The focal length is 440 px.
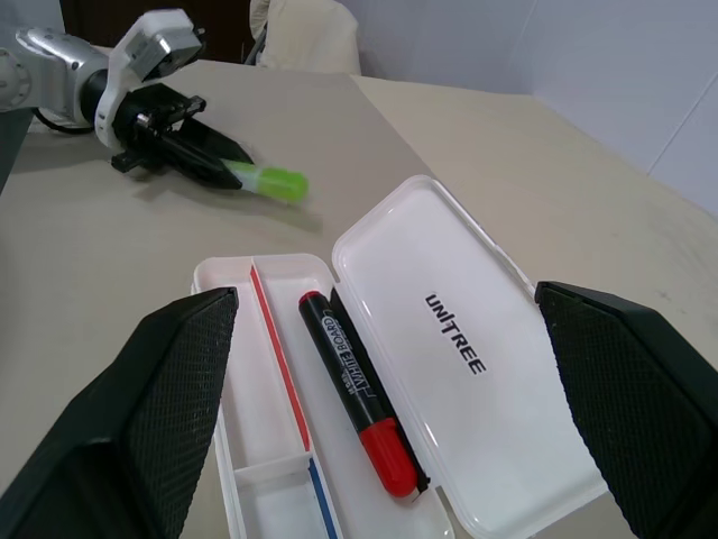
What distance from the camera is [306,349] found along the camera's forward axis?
0.267 m

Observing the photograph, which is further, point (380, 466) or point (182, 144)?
point (182, 144)

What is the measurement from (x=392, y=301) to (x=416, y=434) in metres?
0.079

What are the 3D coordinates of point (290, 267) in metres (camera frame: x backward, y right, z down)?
(-0.313, -0.045, -0.001)

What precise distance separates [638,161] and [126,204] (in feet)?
2.407

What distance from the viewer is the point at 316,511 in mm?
201

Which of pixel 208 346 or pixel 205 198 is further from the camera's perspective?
pixel 205 198

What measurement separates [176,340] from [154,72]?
1.007 ft

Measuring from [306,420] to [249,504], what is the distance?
0.049 metres

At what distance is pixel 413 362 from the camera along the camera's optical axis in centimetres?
25.3

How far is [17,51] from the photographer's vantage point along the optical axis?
0.315 m

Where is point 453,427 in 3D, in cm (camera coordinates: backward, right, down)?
(-22.8, 5.2, 8.2)

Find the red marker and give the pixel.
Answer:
(353, 393)

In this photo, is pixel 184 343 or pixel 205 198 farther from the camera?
pixel 205 198

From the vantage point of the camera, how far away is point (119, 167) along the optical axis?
1.135 feet

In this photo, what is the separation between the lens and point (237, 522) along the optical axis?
18.9 centimetres

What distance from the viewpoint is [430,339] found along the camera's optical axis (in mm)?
249

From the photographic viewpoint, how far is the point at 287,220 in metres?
0.371
